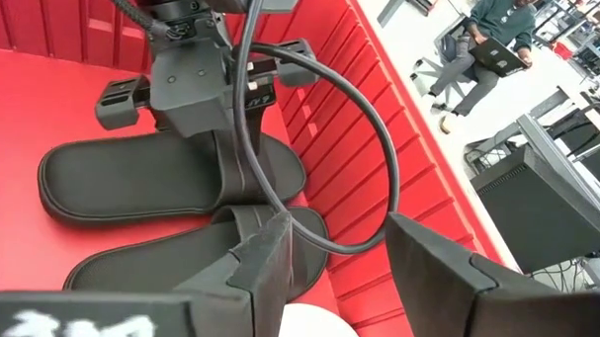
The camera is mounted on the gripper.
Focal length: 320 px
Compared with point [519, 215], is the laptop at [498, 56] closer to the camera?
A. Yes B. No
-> B
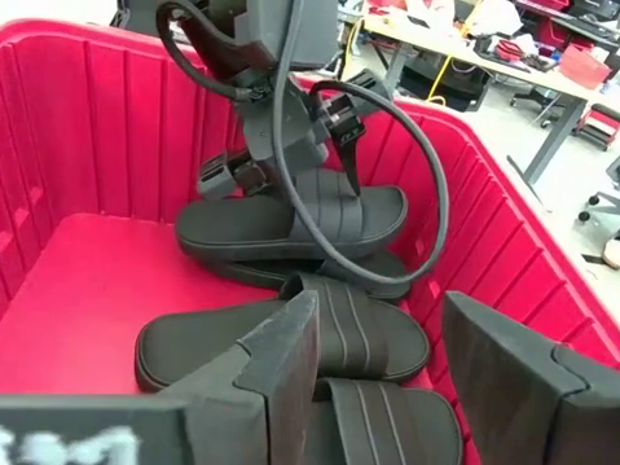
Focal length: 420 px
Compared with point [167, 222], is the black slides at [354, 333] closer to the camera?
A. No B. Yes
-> B
